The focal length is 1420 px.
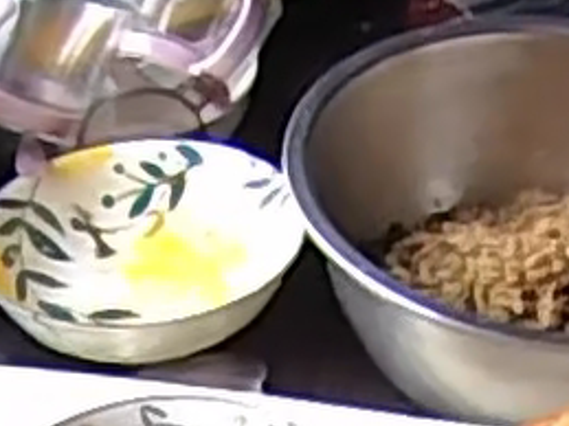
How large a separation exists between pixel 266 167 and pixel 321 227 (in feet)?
0.457

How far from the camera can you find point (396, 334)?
0.694 meters

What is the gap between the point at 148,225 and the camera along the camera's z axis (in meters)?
0.861

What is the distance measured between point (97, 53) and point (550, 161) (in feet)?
0.965

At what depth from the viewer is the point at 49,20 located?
95.4cm

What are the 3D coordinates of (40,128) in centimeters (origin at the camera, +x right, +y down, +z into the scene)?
(-14.8, -5.2, 88.2)

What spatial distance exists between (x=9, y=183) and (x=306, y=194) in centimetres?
20.4

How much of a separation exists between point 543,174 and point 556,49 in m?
0.083

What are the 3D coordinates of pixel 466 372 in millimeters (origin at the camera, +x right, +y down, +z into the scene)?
(86, 75, 666)

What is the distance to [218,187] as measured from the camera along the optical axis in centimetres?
85.8

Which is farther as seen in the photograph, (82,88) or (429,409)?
(82,88)

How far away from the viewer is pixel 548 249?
72.5 centimetres

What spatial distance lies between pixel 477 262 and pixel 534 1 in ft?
1.310

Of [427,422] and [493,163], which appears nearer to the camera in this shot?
[427,422]

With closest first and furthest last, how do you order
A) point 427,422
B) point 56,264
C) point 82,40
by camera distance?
1. point 427,422
2. point 56,264
3. point 82,40

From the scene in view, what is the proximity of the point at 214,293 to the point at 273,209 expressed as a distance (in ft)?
0.196

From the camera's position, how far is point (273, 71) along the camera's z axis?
1.061 meters

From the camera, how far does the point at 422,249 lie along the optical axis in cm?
78.3

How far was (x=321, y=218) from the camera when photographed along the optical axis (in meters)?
0.708

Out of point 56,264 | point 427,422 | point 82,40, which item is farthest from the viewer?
point 82,40

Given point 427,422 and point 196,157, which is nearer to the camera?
point 427,422

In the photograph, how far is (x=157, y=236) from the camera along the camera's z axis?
858 millimetres

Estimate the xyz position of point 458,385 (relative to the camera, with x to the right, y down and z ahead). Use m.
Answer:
(0.084, 0.084, 0.684)
